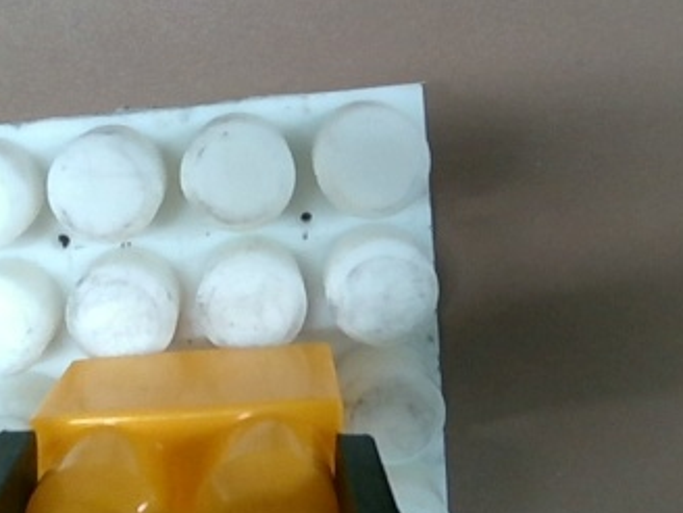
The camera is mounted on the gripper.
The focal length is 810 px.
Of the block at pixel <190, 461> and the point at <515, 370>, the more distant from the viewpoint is the point at <515, 370>.
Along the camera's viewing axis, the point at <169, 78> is 19.7 cm out.
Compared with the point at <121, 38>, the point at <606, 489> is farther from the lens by 4.9 cm.
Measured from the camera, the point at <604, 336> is 22.8 cm away.
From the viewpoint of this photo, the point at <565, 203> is 21.7 cm away.
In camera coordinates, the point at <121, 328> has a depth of 18.7 cm.
